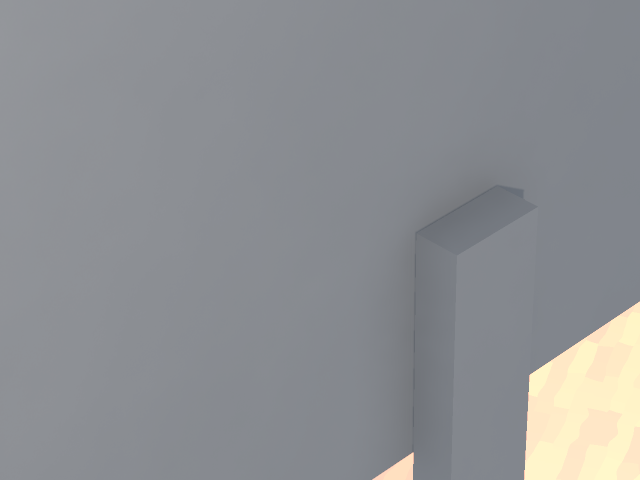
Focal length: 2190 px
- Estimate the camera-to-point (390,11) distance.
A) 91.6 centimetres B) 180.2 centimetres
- A
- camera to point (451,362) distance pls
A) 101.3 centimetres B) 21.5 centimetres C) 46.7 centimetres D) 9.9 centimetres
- A
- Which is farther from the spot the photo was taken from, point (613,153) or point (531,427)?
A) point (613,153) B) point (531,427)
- B
